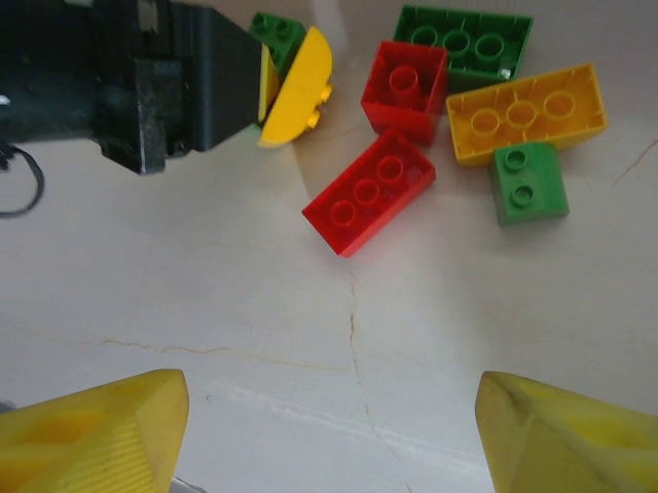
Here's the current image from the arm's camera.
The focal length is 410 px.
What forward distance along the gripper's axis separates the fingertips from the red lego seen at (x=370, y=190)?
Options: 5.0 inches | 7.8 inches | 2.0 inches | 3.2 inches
5.0 inches
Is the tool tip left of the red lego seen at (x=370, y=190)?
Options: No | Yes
Yes
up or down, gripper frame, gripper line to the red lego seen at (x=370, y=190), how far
Up: 0.2 inches
